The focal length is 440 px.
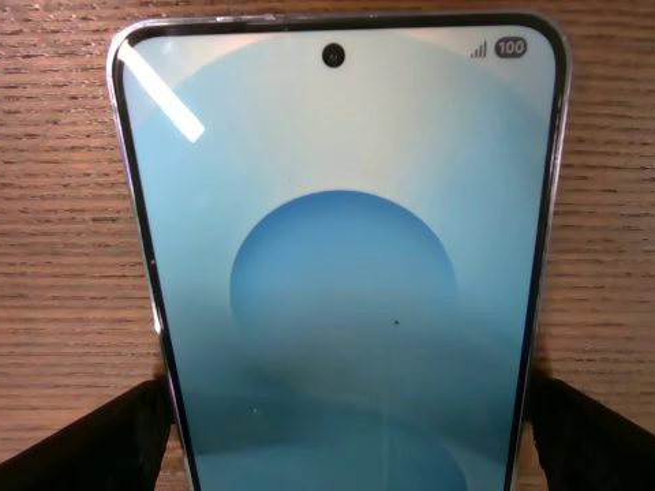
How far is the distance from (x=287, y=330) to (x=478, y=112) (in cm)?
5.1

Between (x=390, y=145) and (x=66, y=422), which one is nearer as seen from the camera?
(x=390, y=145)

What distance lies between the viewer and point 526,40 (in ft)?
0.21

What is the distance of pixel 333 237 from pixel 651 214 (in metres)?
0.06

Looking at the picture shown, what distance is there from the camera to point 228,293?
0.268ft

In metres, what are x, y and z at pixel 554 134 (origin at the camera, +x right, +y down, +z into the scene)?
(0.037, -0.018, 0.069)

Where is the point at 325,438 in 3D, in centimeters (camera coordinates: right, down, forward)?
(0.0, 4.0, 9.2)

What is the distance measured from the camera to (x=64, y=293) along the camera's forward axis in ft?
0.30

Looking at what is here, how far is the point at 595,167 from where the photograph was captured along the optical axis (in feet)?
0.25

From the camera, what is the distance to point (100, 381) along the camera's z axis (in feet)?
0.33

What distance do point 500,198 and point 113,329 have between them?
8.0 centimetres

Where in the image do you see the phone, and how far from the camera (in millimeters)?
(344, 246), 77 millimeters

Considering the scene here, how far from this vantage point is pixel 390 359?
8.4 cm

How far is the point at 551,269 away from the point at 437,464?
1.91 inches

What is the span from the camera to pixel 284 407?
0.295 ft

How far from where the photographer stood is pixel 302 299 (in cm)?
8.1

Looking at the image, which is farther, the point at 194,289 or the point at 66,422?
the point at 66,422

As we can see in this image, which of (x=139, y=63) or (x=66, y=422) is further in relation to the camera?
(x=66, y=422)
